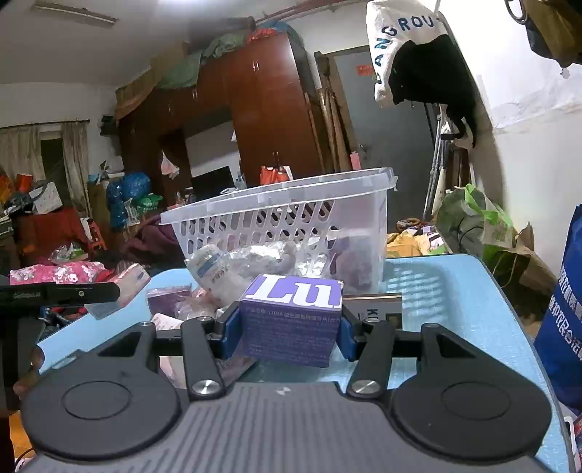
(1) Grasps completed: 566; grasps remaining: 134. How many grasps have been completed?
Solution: 566 grasps
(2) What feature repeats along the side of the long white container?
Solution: A row of narrow slots
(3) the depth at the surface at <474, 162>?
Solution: 1.12m.
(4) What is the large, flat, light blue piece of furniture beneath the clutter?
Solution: A table
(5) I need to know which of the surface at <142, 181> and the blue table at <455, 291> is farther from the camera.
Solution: The surface at <142, 181>.
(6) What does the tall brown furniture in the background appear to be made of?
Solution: It appears to be made of wood.
